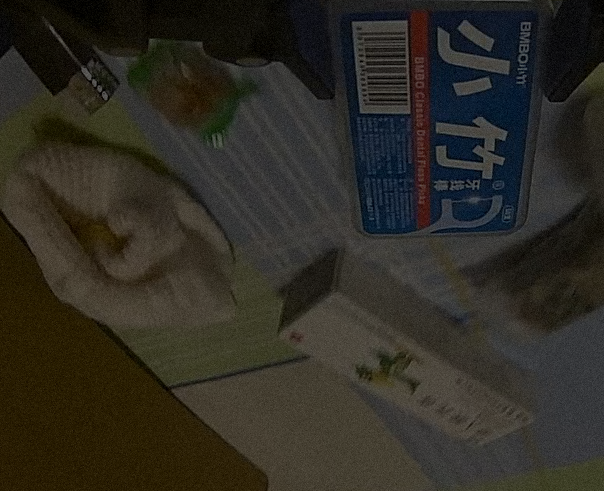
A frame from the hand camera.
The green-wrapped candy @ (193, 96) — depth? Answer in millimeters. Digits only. 173
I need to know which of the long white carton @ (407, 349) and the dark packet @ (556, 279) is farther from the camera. long white carton
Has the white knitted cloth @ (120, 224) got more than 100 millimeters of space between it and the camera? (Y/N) Y
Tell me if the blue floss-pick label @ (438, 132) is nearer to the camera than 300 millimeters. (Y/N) Y
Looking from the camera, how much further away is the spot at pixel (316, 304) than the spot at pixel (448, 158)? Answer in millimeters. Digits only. 74
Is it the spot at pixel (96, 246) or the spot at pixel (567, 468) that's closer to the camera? spot at pixel (96, 246)
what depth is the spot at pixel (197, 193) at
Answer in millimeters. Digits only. 221
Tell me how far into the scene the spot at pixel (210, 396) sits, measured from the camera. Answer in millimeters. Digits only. 327
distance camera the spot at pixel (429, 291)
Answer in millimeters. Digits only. 241
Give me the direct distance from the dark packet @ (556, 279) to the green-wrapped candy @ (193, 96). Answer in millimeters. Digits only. 141
